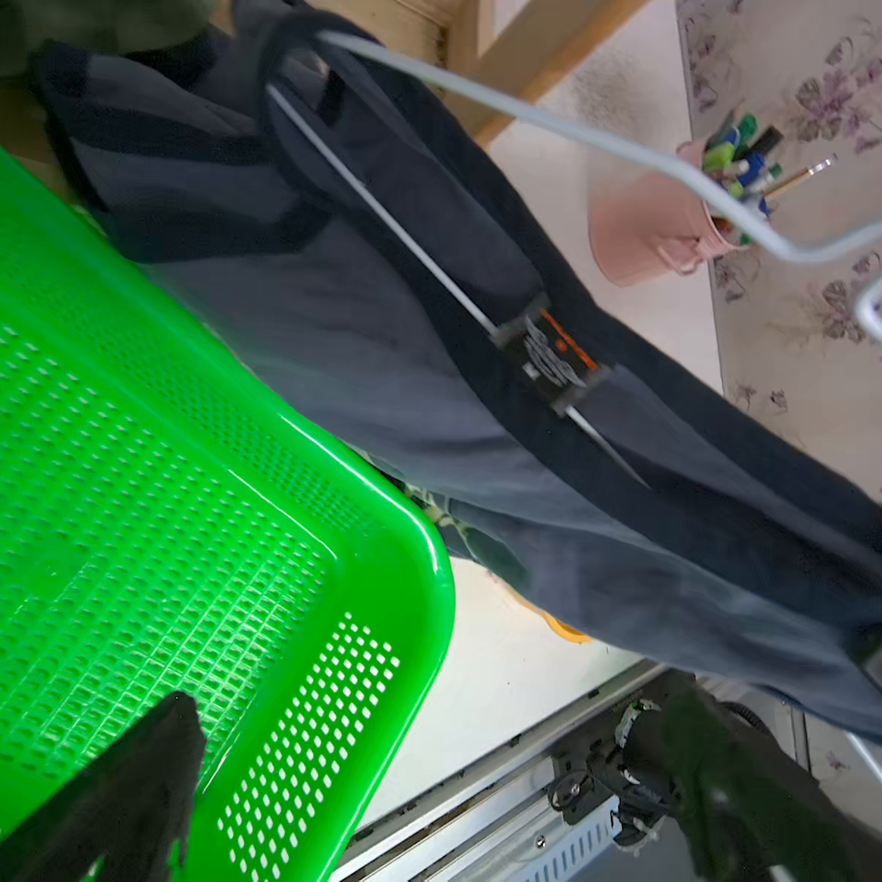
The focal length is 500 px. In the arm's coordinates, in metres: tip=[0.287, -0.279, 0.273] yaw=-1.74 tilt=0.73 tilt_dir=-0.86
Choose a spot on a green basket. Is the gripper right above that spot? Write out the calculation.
Green basket: at (51, 525)
Going straight down, the gripper lands at: (239, 546)
Offset right in the picture ≈ -0.098 m
Offset up in the picture ≈ 0.018 m
Picture right, in the arm's axes = (cos(yaw), sin(yaw)) = (cos(-1.74), sin(-1.74)) = (-0.168, -0.986)
Picture up, in the arm's axes = (-sin(yaw), cos(yaw)) = (0.986, -0.168)
Move = offset right · picture right + offset up · picture up = -0.098 · (-0.168, -0.986) + 0.018 · (0.986, -0.168) = (0.034, 0.094) m
Goal = tip + move = (0.287, -0.279) + (0.034, 0.094) = (0.321, -0.185) m
Distance to move = √(0.034² + 0.094²) = 0.100 m
Lined up (within 0.02 m)? 0.100 ≥ 0.02, so no
